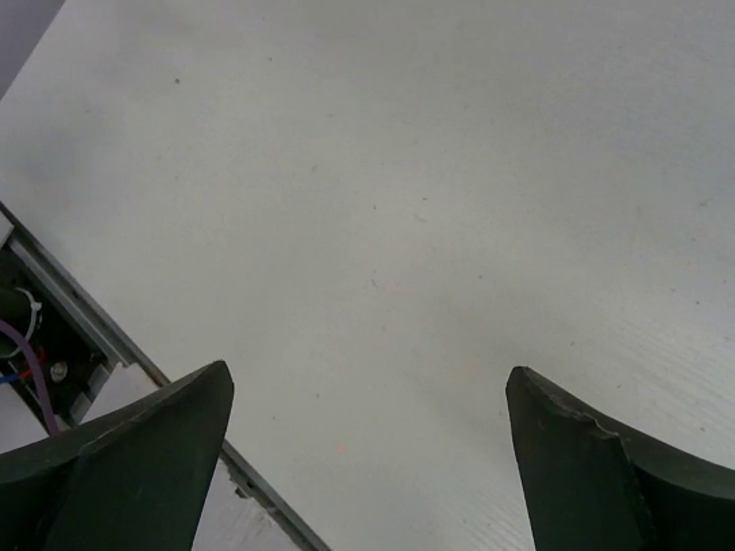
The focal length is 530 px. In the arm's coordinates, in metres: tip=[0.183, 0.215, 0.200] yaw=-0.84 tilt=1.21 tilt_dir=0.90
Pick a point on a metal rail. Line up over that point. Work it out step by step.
Metal rail: pixel (118, 353)
Going straight down, the gripper lands at: (504, 430)
Gap right in the picture ≈ -0.325 m
Gap up in the picture ≈ 0.071 m
Picture right, in the arm's axes = (cos(yaw), sin(yaw)) = (cos(-0.84), sin(-0.84)) = (0.667, -0.745)
Picture up, in the arm's axes = (-sin(yaw), cos(yaw)) = (0.745, 0.667)
Move = gap right · picture right + gap up · picture up = -0.325 · (0.667, -0.745) + 0.071 · (0.745, 0.667) = (-0.164, 0.289) m
Target = tip + move = (0.183, 0.215) + (-0.164, 0.289) = (0.019, 0.504) m
Length of the move = √((-0.164)² + 0.289²) = 0.332 m
Lined up before moving (within 0.02 m)? 0.332 ≥ 0.02, so no
